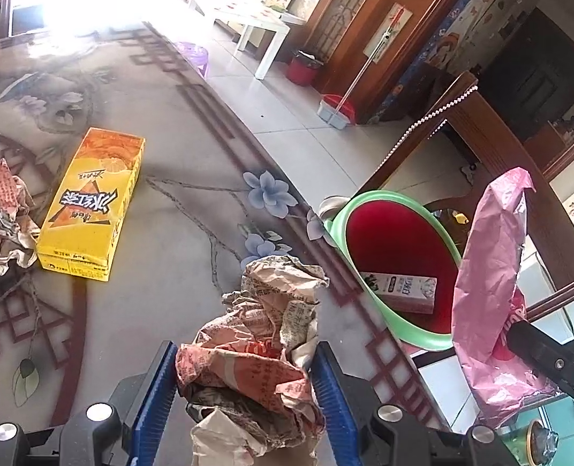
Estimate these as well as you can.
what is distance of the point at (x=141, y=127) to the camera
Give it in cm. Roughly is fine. It's 33 centimeters away.
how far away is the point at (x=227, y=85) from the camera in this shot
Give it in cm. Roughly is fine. It's 189 centimeters away.
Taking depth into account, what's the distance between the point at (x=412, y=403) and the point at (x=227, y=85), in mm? They're about 2006 millimeters apart.
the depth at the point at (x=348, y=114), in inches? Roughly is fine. Estimated at 83 inches.
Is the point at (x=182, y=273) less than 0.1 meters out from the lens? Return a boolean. false
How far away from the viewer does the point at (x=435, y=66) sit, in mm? About 2238 millimeters from the camera.
